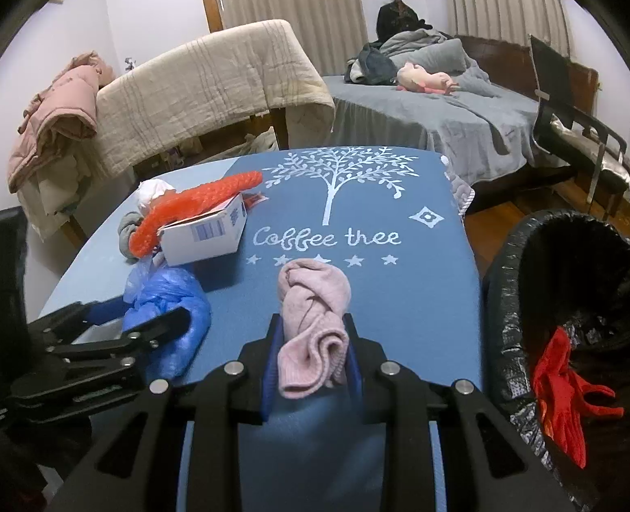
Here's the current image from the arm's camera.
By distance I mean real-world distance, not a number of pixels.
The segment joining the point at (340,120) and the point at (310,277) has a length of 1231 millimeters.
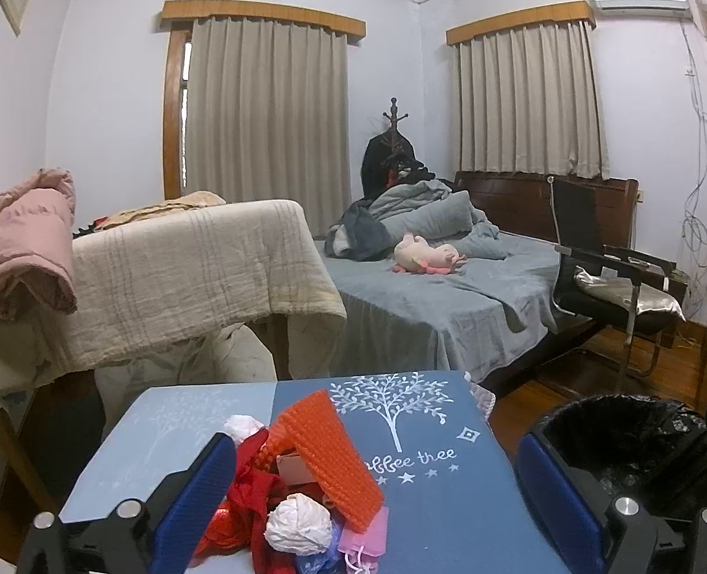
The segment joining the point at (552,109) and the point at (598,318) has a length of 2010 millimeters.
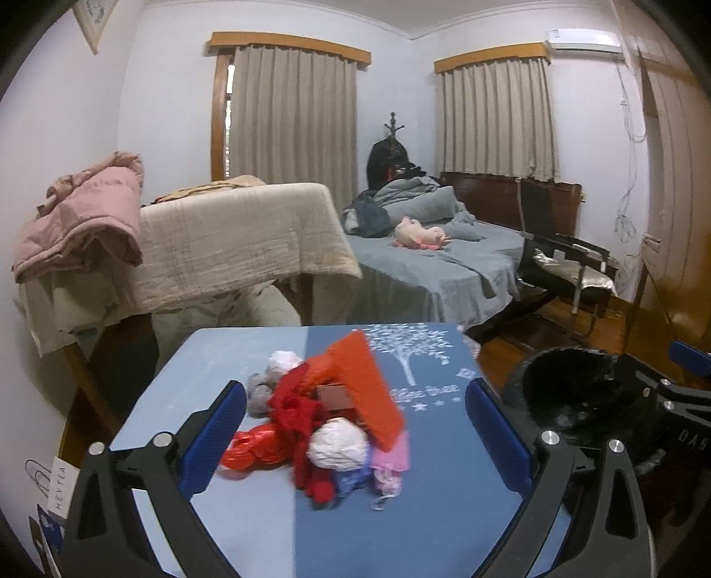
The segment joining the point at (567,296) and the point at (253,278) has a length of 1357 millimeters.
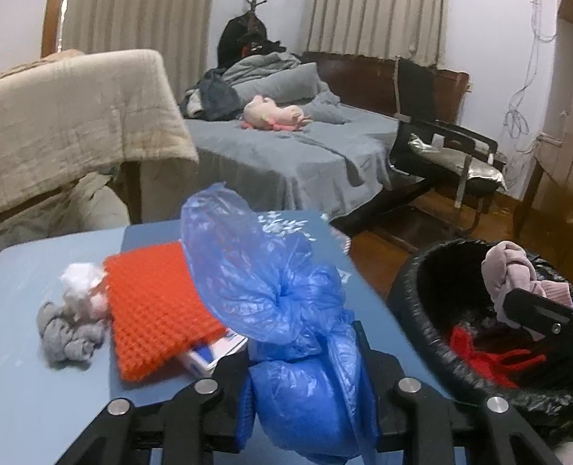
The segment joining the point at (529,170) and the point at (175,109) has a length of 2569 millimeters.
